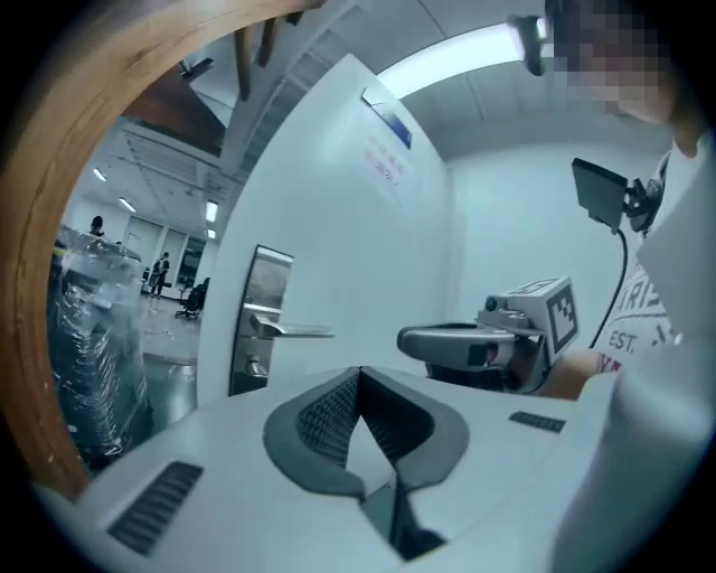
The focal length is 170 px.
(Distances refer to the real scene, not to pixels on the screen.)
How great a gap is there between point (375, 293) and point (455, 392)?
401 mm

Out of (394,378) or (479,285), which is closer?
(394,378)

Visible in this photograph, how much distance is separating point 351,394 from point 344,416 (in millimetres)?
14

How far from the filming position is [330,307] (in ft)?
1.227

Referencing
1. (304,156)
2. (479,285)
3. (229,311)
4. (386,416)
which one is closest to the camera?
(386,416)

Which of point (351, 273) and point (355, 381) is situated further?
point (351, 273)

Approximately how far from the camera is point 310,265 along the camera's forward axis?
1.111 feet

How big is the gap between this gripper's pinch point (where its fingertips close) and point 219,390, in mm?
307

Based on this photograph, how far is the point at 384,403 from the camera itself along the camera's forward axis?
0.257 ft

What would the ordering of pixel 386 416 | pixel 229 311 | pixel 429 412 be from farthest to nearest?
pixel 229 311 > pixel 386 416 > pixel 429 412

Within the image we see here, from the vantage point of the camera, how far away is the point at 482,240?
28.82 inches

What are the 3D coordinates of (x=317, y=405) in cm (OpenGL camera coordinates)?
(-1.9, -5.4, -6.6)

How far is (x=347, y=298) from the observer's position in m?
0.404

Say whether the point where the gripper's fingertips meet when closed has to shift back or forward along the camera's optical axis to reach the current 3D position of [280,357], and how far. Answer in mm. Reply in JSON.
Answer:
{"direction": "forward", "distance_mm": 188}

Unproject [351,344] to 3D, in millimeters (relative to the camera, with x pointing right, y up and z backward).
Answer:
(-19, -146, -416)

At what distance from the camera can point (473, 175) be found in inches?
31.24

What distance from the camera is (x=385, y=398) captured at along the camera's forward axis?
78 millimetres

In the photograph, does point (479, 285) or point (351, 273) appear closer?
point (351, 273)

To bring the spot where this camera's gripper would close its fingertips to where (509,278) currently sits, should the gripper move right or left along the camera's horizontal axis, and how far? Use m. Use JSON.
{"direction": "right", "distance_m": 0.685}

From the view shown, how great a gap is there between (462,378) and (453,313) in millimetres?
725

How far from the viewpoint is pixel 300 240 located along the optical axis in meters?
0.320

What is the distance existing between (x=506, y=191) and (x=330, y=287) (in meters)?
1.053

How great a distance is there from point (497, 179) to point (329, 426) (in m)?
1.232

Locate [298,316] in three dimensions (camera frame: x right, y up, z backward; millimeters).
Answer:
(-122, -58, -323)

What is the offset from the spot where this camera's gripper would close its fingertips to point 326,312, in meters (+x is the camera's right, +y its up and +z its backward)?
(-0.082, -0.004, -0.256)

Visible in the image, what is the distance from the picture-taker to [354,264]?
0.414m

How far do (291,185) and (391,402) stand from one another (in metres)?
0.382
